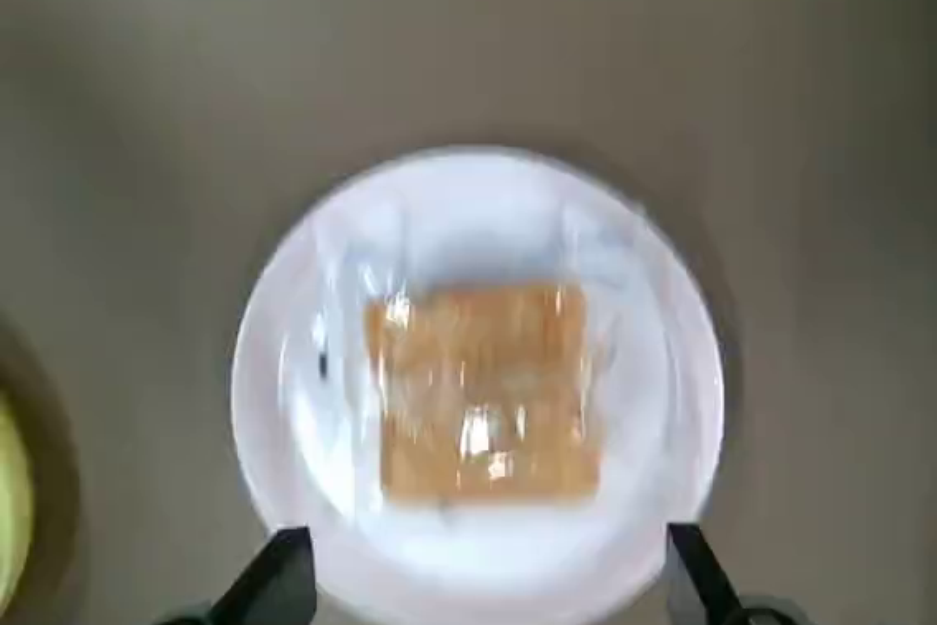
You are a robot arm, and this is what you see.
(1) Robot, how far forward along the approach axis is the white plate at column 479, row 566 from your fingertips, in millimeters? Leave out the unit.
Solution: 94
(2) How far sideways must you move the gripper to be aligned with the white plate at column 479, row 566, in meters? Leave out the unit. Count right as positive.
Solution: -0.012
